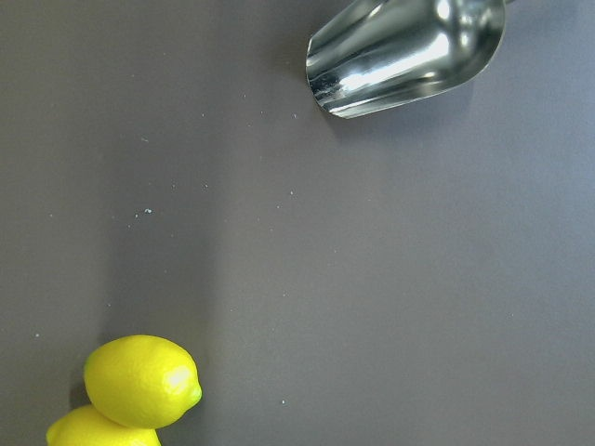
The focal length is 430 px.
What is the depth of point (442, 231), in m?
0.36
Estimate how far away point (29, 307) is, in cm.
35.8
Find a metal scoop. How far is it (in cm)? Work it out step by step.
Location: (387, 53)
Edges: (307, 59), (490, 59)
Size in pixels = 490 − 307 = 183 px
True size ≈ 13.8 cm
Depth = focal length × true size / size in pixels = 430 × 13.8 / 183 = 32.4 cm
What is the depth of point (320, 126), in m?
0.35
